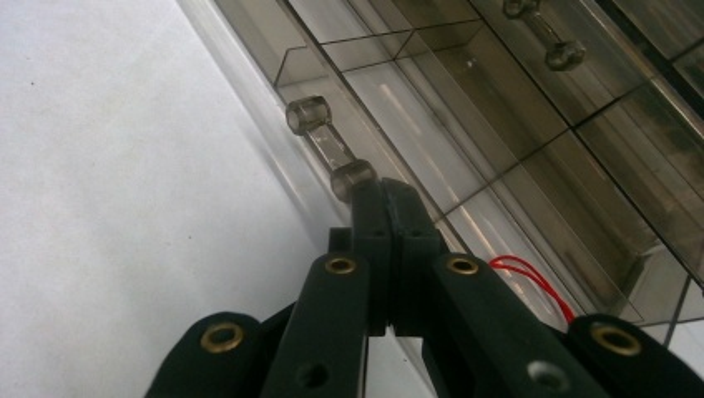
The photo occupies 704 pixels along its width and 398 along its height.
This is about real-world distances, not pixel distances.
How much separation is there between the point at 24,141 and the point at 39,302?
0.132 ft

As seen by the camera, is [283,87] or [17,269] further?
[283,87]

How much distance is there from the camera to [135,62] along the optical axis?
4.34 inches

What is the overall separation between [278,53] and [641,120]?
127mm

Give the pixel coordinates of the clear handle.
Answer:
(329, 148)

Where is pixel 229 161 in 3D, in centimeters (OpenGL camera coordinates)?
(-3.7, 1.1, -10.9)

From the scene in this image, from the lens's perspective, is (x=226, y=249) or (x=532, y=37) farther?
(x=532, y=37)

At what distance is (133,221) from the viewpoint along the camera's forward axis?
0.294ft

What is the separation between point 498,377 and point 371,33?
16.4 centimetres

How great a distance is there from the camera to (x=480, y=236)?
0.474ft

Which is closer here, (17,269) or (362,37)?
(17,269)

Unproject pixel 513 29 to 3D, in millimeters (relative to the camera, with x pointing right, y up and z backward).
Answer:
(64, 67, -140)

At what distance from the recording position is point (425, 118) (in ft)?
0.538

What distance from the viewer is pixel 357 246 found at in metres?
0.078

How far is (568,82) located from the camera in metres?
0.135

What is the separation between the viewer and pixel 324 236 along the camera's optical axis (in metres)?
0.112

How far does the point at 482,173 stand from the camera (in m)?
0.163

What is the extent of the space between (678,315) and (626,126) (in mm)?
73
